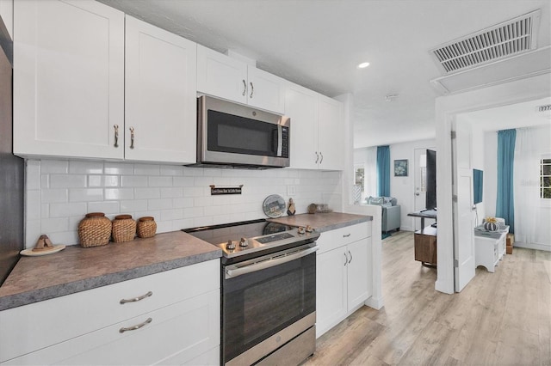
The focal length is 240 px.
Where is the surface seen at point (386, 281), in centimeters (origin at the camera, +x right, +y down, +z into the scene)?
(150, 133, 329)

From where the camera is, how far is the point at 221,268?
1374 mm

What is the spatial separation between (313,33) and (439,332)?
2.72 m

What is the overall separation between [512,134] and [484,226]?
2.39 meters

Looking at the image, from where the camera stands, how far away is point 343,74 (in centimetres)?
238

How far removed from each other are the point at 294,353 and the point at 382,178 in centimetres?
643

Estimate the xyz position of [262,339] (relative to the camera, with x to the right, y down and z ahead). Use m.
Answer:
(-0.08, 0.99, 1.54)

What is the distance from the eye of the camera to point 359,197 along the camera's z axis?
760 cm

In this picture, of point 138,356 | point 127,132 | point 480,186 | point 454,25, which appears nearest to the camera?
point 138,356

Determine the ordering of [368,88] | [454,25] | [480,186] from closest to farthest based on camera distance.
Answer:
[454,25], [368,88], [480,186]

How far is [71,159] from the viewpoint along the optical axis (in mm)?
1406

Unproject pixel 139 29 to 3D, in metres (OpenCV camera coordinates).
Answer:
(-0.79, -0.89, 1.41)

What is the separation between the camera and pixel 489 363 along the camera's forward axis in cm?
181

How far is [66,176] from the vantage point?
143 cm

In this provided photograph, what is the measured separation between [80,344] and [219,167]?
130cm

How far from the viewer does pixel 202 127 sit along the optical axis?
64.1 inches

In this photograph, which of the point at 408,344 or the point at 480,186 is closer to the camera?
the point at 408,344

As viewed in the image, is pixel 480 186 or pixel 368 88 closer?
pixel 368 88

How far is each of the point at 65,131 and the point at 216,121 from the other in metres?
0.81

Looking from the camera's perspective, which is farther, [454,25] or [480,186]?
[480,186]

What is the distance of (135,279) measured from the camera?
108 centimetres

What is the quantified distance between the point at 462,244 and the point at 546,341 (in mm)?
1196

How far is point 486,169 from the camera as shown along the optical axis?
17.6ft
